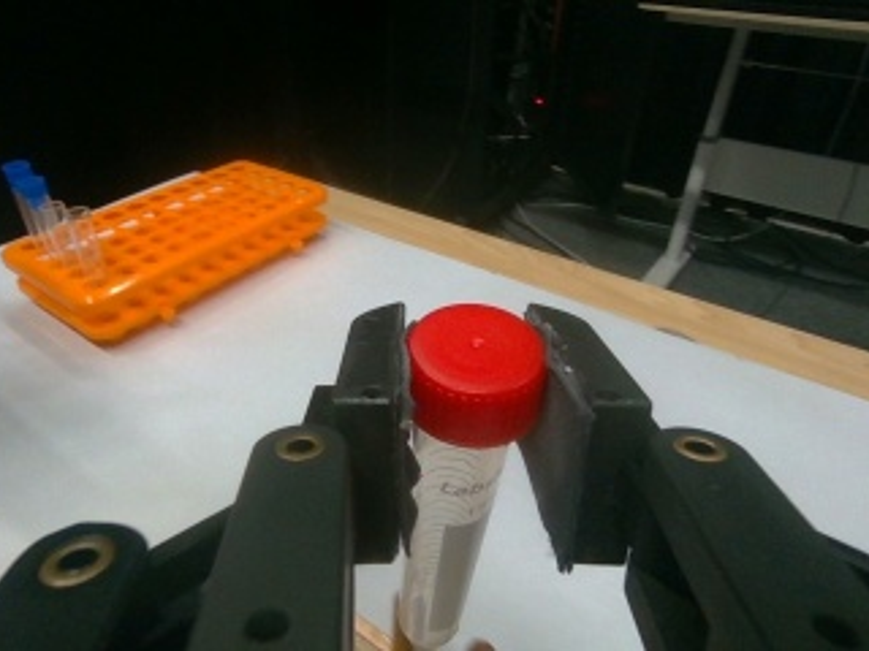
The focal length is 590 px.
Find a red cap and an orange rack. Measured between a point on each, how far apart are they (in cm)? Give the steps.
Red cap: pixel (476, 370), depth ≈ 7.6 cm
Orange rack: pixel (167, 245), depth ≈ 45.2 cm
Gap across the image ≈ 20.4 cm
Depth gap = 45.2 - 7.6 = 37.6 cm
Straight-line distance = √(gap across the image² + depth gap²) = √(20.4² + 37.6²) = 42.8 cm
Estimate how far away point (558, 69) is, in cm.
200.5
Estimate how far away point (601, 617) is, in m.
0.268
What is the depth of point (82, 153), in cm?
115.4
